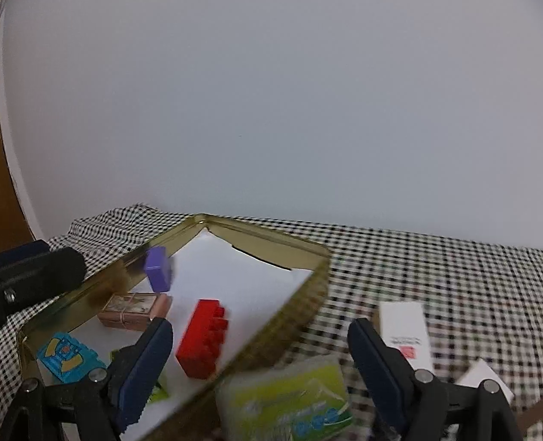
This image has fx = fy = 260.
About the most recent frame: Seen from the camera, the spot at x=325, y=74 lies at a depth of 289 millimetres.
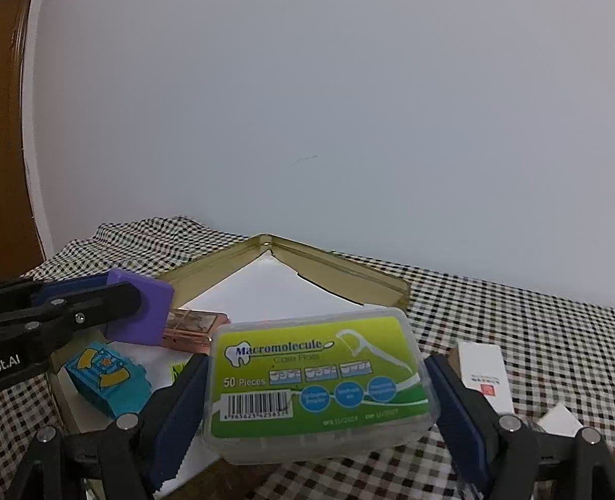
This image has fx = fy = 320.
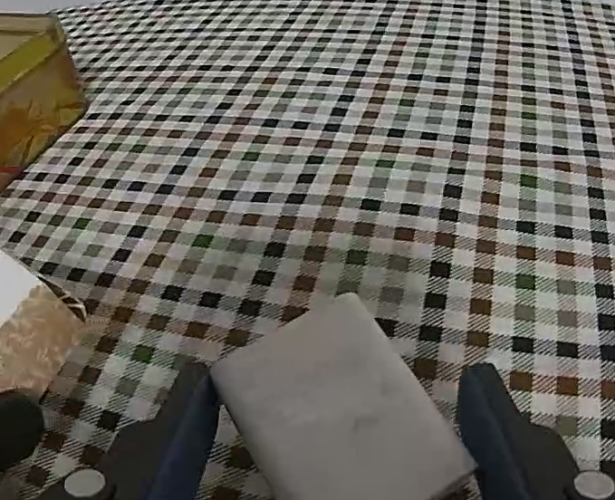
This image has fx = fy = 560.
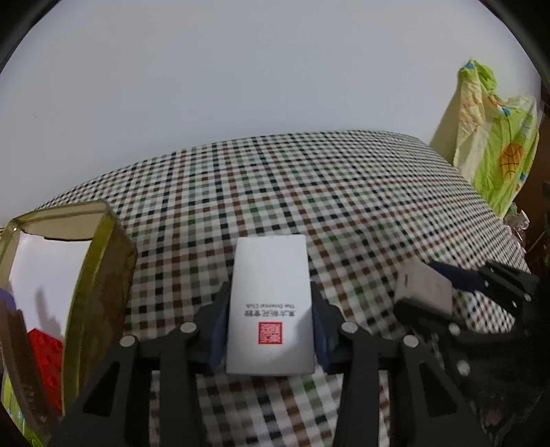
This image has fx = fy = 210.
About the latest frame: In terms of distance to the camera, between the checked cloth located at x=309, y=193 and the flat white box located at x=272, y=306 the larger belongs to the checked cloth.
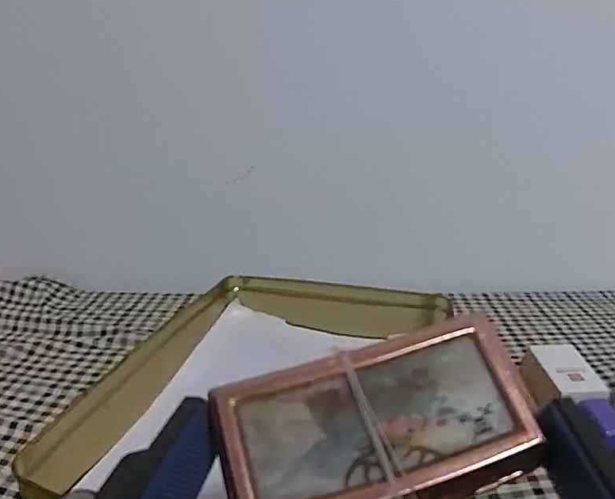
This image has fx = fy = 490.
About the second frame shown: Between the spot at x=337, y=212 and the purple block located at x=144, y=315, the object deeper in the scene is the spot at x=337, y=212.
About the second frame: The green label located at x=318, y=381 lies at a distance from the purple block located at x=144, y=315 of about 116 millimetres.
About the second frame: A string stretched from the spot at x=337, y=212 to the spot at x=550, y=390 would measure 317 millimetres.
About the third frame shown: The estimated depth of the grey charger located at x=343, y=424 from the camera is 100 millimetres.
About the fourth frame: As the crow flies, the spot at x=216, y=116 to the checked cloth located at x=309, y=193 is 153 millimetres.
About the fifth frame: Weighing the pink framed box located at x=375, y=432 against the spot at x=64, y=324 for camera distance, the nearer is the pink framed box located at x=375, y=432.
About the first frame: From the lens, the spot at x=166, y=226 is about 413 millimetres away.
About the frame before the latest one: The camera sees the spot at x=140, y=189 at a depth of 170 millimetres.
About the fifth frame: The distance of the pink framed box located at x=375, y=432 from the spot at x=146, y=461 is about 51 millimetres.
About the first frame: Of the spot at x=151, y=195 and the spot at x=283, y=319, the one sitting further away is the spot at x=151, y=195.
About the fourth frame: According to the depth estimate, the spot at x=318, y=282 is 122 millimetres from the camera.
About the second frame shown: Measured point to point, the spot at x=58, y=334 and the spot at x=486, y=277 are 432 millimetres apart.
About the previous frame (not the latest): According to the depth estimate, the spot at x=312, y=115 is 261 millimetres from the camera.
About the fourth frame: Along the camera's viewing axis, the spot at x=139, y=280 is 113 millimetres out.
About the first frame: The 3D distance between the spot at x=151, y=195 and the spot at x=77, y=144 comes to 240 millimetres.
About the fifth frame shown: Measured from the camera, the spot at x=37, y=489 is 141 millimetres away.
